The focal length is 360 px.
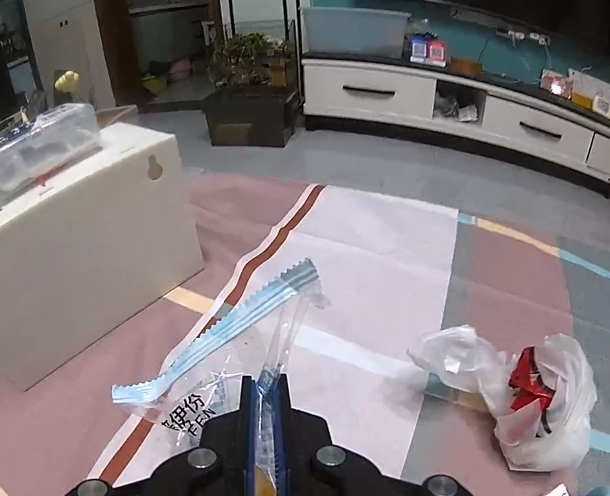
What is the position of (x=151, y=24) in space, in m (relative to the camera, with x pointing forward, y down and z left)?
(2.390, -1.921, 1.190)

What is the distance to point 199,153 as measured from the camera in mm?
1602

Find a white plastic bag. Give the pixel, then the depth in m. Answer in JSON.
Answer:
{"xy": [535, 401], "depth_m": 0.146}

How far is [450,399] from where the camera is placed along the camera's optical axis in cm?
20.0

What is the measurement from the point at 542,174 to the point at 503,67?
573mm

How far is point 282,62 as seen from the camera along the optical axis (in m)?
1.66

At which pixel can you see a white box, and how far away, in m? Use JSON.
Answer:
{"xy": [67, 255], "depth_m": 0.190}

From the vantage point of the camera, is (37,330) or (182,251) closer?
(37,330)

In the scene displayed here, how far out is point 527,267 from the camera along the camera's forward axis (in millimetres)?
301

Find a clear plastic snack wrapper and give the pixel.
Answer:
(234, 329)

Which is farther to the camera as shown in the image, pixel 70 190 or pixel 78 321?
pixel 78 321

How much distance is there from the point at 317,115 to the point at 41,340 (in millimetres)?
1674

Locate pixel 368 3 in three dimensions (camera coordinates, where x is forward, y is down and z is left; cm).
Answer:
(151.4, -125.4, -35.4)

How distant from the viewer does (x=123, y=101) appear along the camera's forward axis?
2.32m

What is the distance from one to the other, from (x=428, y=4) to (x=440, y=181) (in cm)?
96.9

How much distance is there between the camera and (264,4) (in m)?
1.65

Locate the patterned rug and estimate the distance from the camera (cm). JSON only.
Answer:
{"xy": [389, 266], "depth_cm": 29.7}

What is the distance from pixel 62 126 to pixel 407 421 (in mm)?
283

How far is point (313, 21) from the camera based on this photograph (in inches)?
58.47

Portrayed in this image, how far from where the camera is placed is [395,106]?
155.4cm

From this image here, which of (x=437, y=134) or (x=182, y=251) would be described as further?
(x=437, y=134)
